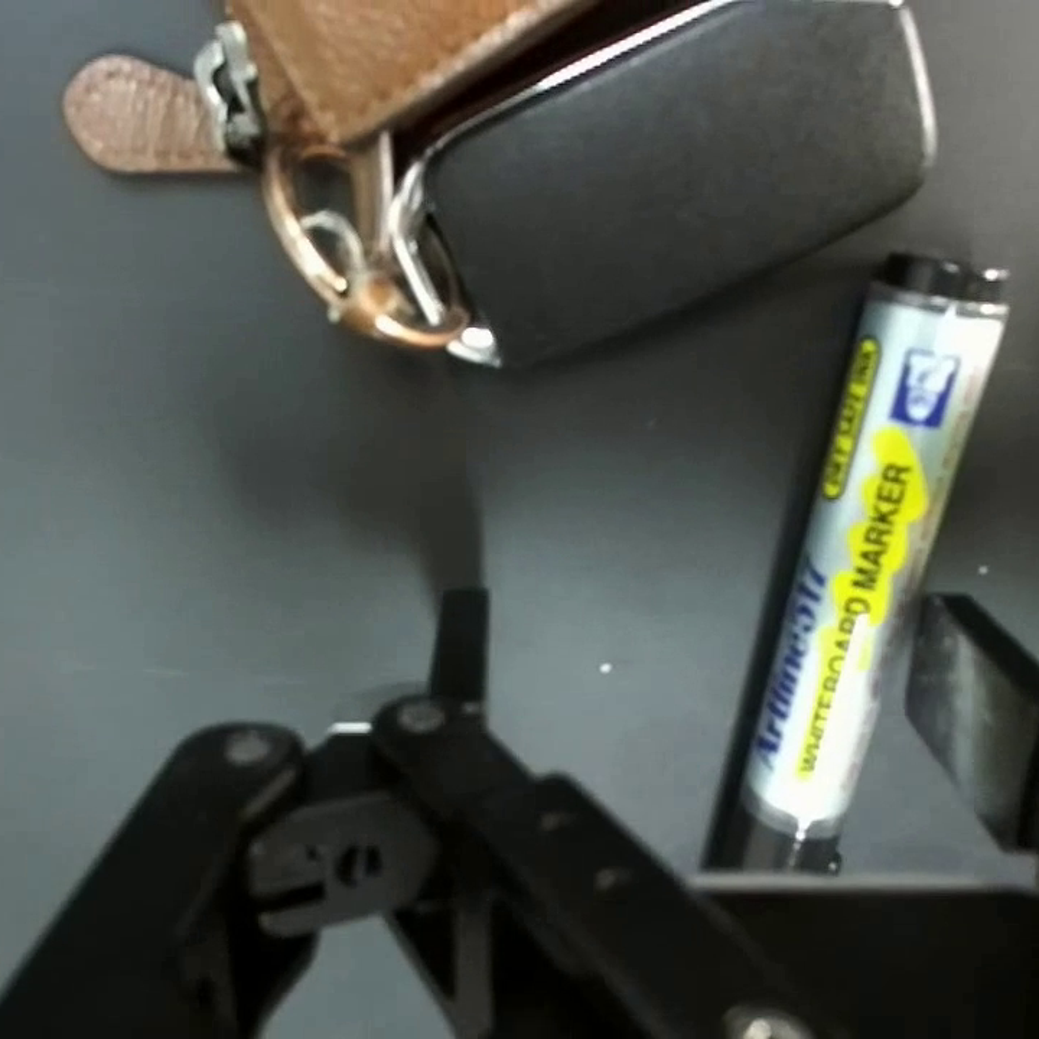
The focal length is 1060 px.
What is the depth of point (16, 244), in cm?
15.6
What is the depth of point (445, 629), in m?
0.146
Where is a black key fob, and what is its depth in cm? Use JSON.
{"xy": [726, 134], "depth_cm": 13.7}
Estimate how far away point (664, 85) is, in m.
0.135
